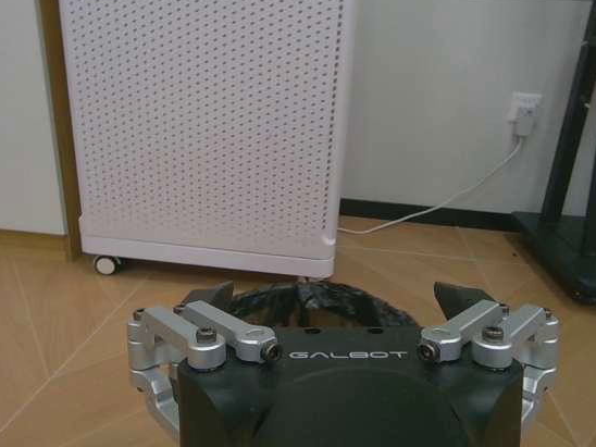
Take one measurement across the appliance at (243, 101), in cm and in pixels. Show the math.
True size ≈ 54.9 cm
Opposite edges: (70, 101), (345, 101)
Apparent size = 345 - 70 = 275 px
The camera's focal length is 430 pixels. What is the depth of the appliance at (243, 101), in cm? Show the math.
Depth = focal length × true size / apparent size = 430 × 54.9 / 275 = 85.8 cm
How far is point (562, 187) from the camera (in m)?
1.185
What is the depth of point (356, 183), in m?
1.392
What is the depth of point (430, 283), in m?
1.036
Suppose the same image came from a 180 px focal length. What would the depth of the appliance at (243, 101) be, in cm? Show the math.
Depth = focal length × true size / apparent size = 180 × 54.9 / 275 = 35.9 cm
